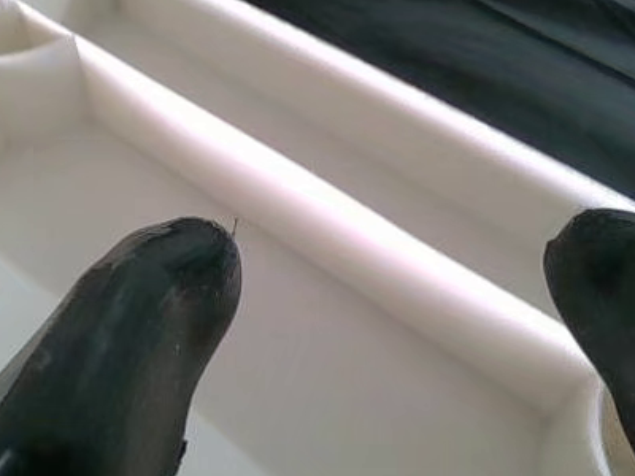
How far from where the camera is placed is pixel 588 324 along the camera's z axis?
9.1cm

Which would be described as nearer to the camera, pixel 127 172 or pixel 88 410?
pixel 88 410

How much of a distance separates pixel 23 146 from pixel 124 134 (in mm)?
36

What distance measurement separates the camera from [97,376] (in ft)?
0.20

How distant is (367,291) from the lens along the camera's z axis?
0.697 feet

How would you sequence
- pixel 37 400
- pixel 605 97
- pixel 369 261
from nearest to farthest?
pixel 37 400, pixel 369 261, pixel 605 97

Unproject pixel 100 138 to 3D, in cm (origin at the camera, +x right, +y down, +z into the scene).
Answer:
(-8.2, -3.8, 24.7)

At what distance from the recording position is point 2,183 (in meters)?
0.23

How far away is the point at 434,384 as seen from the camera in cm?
19.4

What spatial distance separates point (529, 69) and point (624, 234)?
0.974 ft

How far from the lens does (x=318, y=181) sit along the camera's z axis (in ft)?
0.68

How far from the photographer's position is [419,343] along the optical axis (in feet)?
0.67

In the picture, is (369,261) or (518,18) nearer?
(369,261)

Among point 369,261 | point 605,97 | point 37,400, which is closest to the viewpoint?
point 37,400

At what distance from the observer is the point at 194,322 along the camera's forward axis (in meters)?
0.08

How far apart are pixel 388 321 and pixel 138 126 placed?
114 millimetres

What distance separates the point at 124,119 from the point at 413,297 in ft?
0.41

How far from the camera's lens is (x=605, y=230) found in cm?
8.6

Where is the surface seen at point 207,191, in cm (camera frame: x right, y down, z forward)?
(-4.0, -1.7, 23.5)

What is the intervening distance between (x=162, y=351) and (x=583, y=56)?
354 millimetres

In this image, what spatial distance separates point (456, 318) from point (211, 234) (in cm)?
12.2

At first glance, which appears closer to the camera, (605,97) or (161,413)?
(161,413)

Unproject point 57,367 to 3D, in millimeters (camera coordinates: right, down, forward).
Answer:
(-25, 12, 62)
